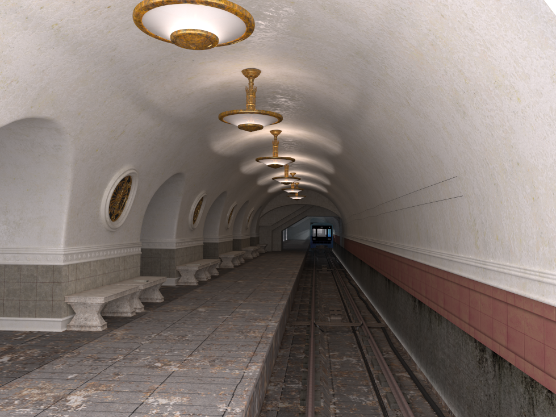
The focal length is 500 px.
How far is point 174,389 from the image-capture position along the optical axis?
15.9 ft

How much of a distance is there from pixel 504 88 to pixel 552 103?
0.57 metres

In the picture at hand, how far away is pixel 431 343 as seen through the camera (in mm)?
8448

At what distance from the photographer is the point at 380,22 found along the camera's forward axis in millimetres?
4821

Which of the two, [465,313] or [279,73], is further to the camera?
[279,73]

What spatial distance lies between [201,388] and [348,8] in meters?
3.96

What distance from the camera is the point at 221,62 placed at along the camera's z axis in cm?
741

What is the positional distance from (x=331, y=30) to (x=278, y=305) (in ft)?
19.5

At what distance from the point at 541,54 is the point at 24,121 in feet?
18.8

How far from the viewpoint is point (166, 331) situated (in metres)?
7.51

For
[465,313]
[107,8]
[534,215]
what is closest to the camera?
[534,215]

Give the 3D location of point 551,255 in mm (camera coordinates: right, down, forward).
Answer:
(2125, 369, 3905)

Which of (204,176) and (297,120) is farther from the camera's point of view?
(204,176)

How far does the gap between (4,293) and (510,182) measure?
7.04 m

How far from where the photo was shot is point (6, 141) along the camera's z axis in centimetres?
688

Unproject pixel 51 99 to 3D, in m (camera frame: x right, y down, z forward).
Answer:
(-2.63, -1.27, 5.88)

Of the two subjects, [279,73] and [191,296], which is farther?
[191,296]

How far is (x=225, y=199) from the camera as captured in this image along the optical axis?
62.0ft

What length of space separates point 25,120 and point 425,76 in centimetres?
478

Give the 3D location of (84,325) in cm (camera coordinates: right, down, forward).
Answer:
(-288, 175, 753)

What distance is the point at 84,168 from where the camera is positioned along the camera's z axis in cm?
757

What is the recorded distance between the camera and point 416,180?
802 cm

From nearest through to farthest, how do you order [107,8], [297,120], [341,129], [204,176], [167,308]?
[107,8], [167,308], [341,129], [297,120], [204,176]
